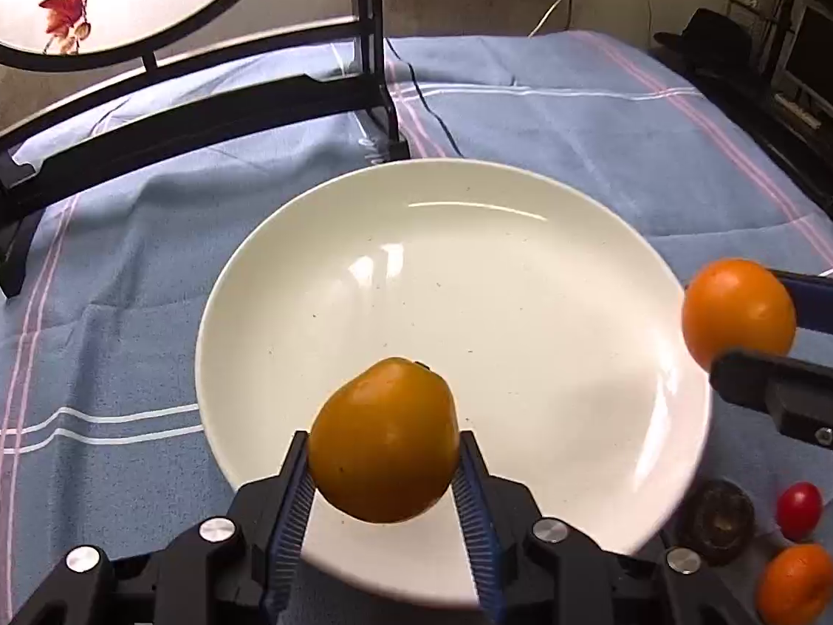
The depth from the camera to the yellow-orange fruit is 98 mm.
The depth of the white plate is 265 mm.
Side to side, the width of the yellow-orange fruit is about 35 mm.
